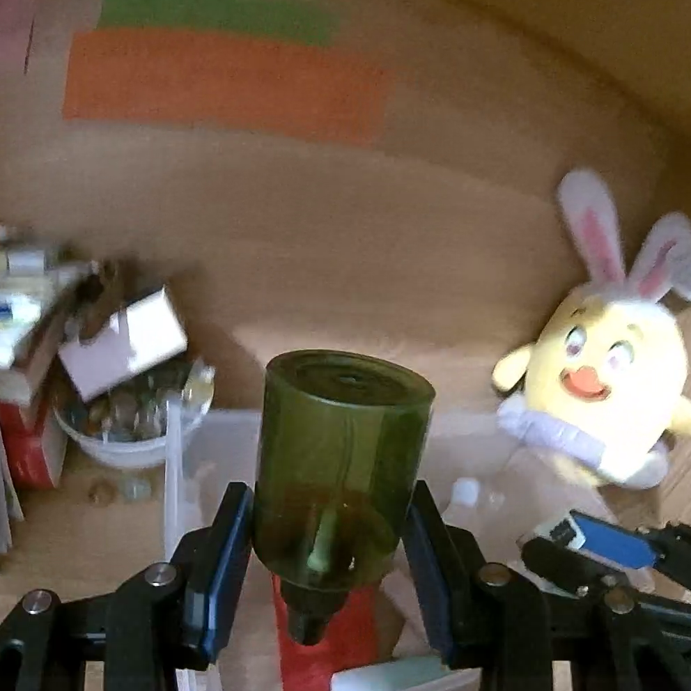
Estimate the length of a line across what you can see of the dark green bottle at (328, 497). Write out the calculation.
True size ≈ 3.6 cm
Endpoints: (256, 491), (407, 505)
Size in the image = √((407 - 256)² + (505 - 491)²) = 152 px
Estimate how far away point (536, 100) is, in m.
0.251
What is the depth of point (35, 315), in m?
0.157
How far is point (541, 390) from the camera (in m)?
0.345
